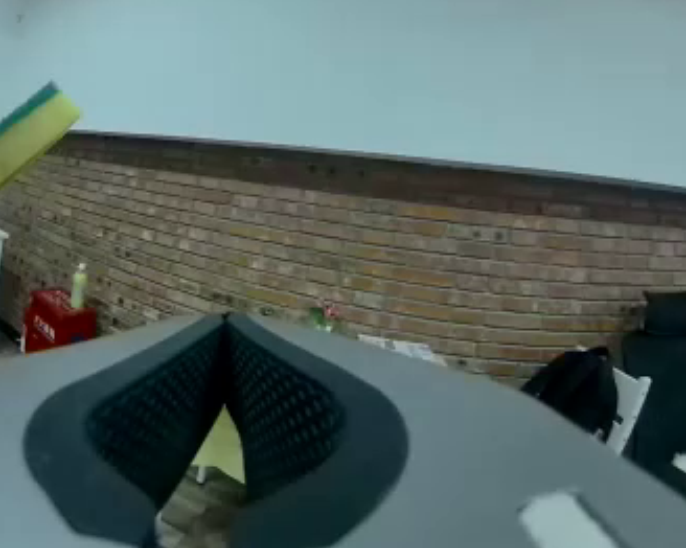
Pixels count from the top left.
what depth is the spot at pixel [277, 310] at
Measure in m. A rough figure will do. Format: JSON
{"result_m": 1.3}
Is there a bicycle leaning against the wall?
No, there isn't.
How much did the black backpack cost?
I can't tell the backpack's price from a photo.
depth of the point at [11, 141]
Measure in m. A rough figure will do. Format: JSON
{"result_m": 0.1}
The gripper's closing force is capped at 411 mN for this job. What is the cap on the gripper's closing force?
411 mN
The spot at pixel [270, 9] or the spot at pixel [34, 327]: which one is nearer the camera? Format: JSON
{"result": "spot at pixel [270, 9]"}
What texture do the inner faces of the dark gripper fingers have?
They have a grid-like texture of small raised or recessed shapes.
